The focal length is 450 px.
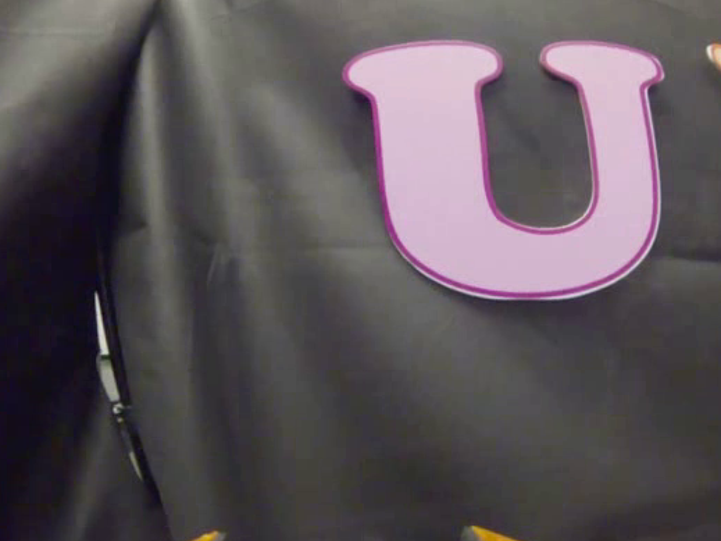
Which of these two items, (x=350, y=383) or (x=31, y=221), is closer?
(x=31, y=221)

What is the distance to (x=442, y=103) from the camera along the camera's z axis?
1.225ft

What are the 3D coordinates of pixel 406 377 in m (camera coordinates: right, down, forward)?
(0.041, 0.107, 0.388)

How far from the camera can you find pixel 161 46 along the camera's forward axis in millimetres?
354

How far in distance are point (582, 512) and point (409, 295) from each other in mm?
305

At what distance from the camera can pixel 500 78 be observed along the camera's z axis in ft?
1.208

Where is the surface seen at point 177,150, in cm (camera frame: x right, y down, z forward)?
(-15.5, -12.5, 36.3)

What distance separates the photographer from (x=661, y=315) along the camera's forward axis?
0.357 meters

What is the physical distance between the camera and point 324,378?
391mm

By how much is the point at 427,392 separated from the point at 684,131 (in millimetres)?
390

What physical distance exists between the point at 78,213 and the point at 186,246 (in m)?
0.101

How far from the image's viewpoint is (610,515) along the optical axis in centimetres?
34.7

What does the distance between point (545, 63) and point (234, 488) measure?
0.542 m

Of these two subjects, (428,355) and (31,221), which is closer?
(31,221)

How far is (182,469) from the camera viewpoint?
35.6 centimetres

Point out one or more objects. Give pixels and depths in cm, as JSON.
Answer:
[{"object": "black cloth wall", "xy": [285, 365], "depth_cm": 39.0}]

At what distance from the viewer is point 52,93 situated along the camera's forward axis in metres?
0.265
